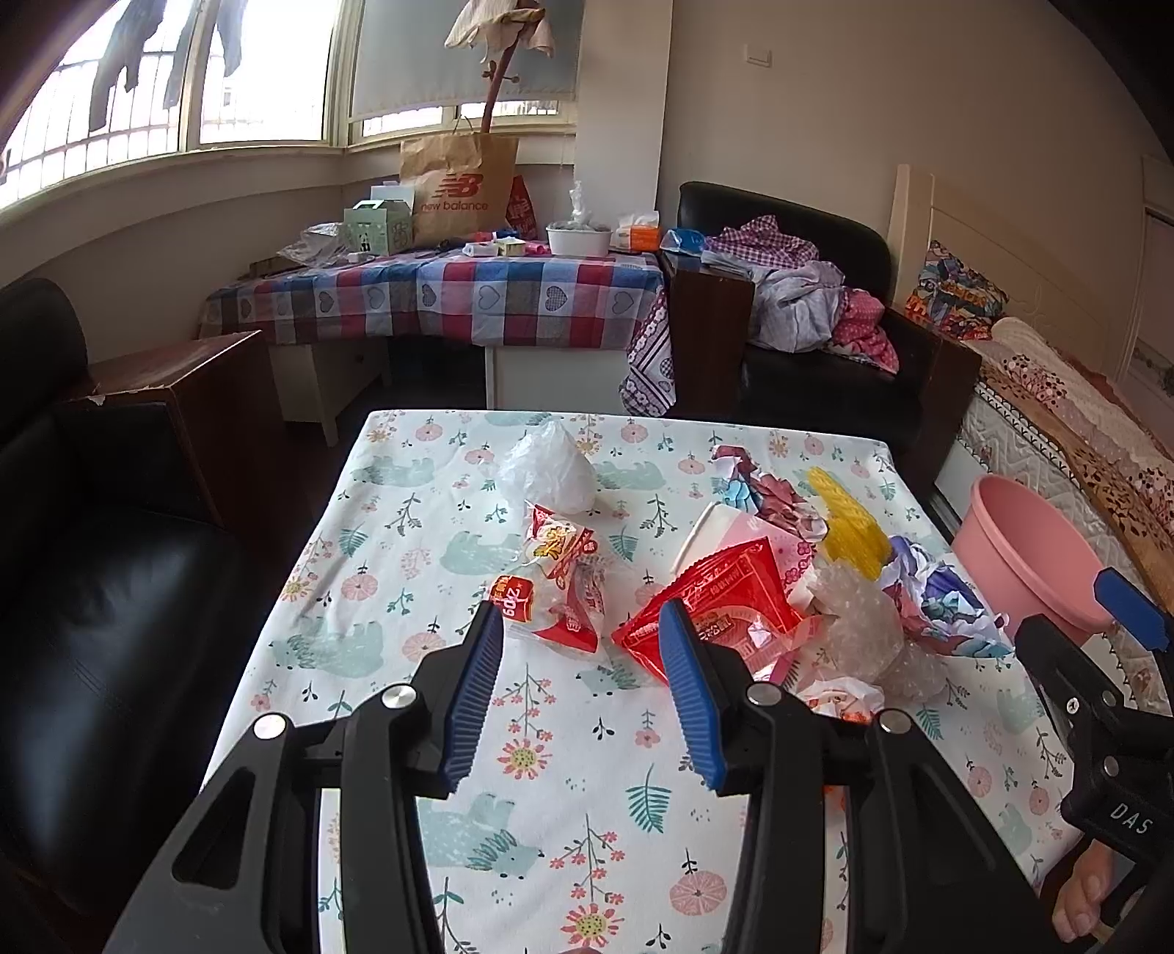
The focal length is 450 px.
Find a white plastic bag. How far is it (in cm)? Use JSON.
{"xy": [544, 468], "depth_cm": 28.5}
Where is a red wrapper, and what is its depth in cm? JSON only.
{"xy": [731, 594], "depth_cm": 22.4}
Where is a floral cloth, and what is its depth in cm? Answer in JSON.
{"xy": [585, 833], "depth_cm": 15.1}
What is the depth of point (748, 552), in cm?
22.0
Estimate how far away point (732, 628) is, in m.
0.225
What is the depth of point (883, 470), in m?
0.383
